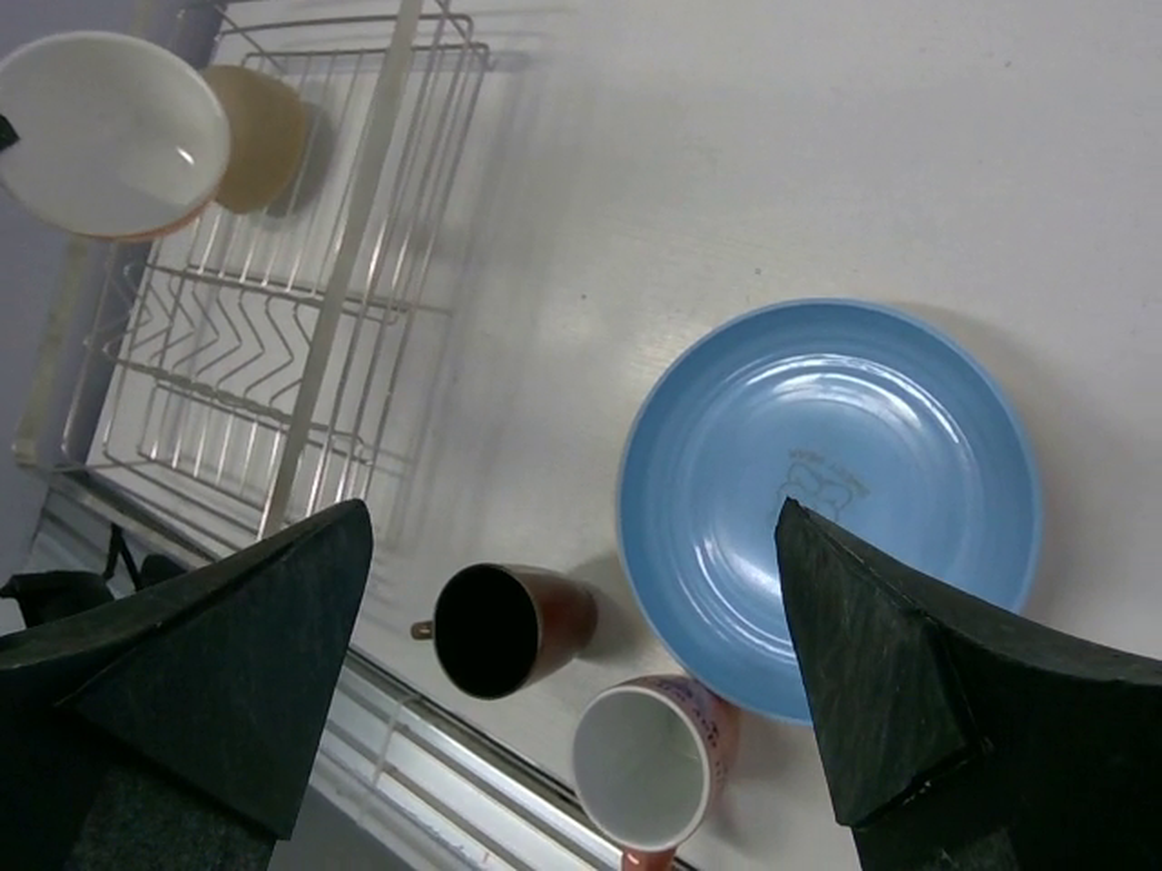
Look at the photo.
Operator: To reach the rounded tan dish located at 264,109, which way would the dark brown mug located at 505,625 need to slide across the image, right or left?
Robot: left
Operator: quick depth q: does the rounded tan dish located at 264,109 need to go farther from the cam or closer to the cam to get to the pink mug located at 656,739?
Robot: closer
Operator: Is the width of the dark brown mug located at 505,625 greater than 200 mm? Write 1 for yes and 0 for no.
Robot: 0
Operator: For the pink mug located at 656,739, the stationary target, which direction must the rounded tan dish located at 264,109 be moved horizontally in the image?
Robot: right
